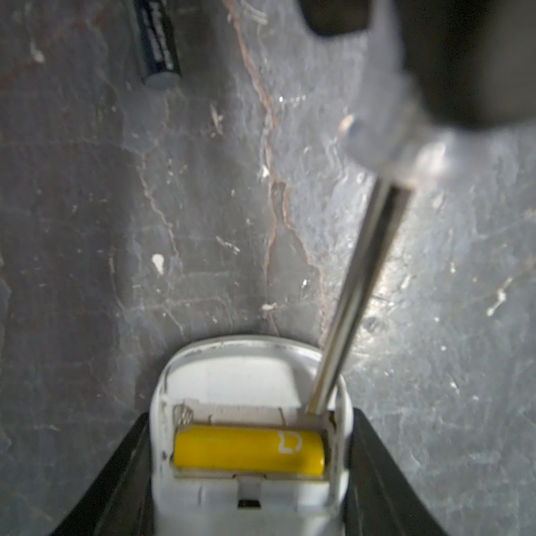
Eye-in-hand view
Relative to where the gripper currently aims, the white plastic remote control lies 0.3 centimeters left and 2.6 centimeters up.
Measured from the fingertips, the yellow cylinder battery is 1.2 centimeters away.
